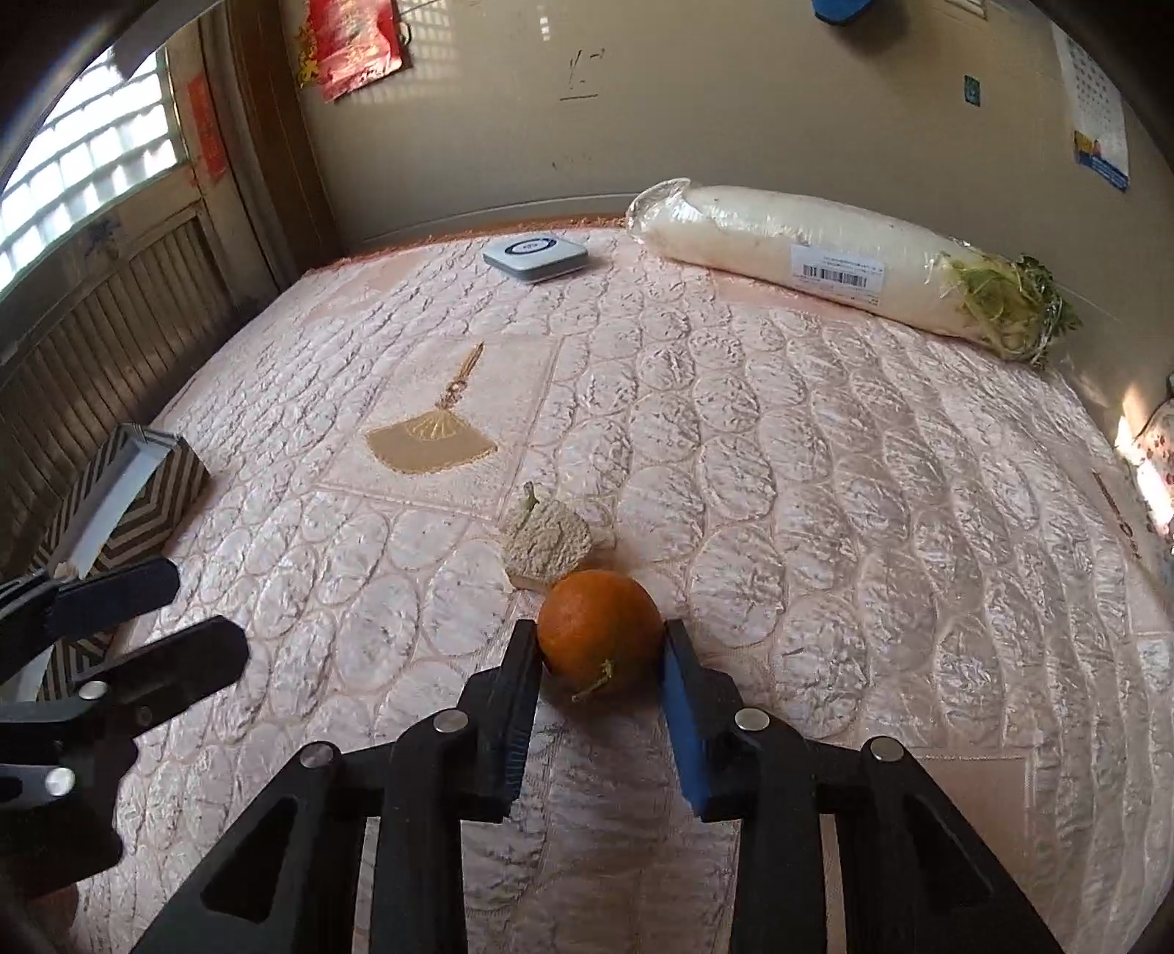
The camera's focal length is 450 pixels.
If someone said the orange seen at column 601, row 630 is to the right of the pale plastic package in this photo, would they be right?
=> No.
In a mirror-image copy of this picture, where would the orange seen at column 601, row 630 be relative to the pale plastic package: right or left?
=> Right.
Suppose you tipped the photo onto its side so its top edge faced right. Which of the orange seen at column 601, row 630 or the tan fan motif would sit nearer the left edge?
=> The orange.
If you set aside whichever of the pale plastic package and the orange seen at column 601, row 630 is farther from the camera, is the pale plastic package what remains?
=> No.
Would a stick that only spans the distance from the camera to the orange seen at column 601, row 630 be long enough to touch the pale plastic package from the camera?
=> No.
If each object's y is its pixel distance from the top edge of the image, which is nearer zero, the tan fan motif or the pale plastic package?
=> The pale plastic package.
